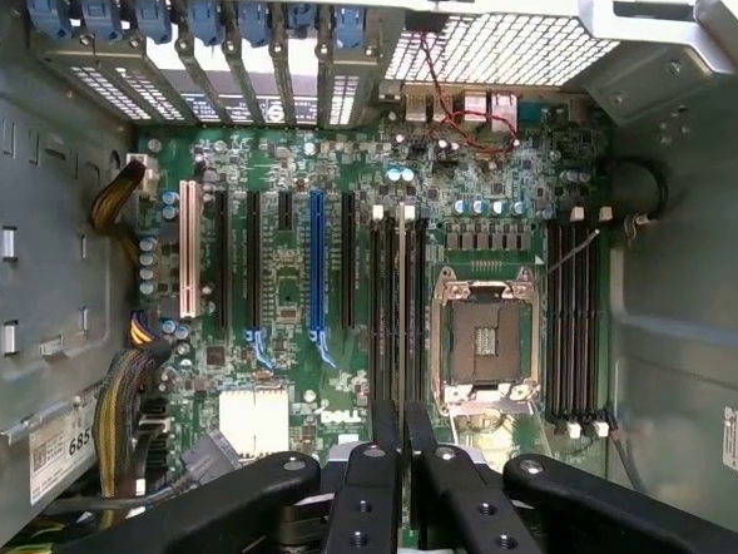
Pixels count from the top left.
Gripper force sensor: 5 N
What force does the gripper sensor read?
5 N
What's the depth to the socket at pixel (485, 346)? A rough figure will do.
0.35 m.
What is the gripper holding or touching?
A thin upright board, likely a RAM stick
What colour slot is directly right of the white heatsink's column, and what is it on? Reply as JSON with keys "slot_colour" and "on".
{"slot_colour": "blue", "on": "green circuit board"}
Distance of the motherboard at pixel (286, 283) relative to the socket at pixel (485, 346)? A rough figure will do.
0.15 m.
Find the depth of the motherboard at pixel (286, 283). A rough figure will do.
0.33 m.
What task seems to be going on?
Installing or removing a memory module
I'd like the distance from the camera to the spot at pixel (397, 300). A rough figure will do.
0.34 m.
